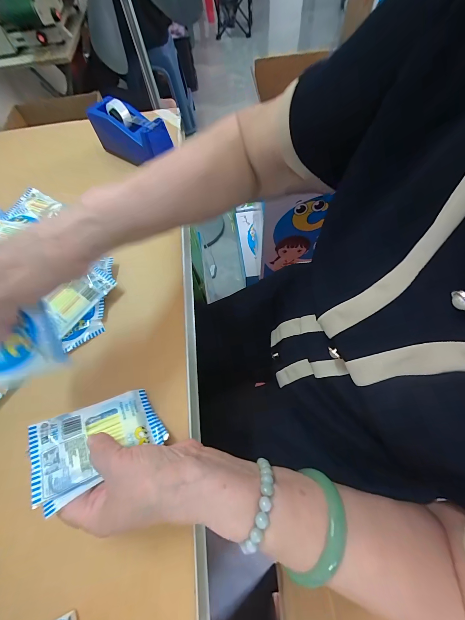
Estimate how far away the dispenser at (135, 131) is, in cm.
43.7
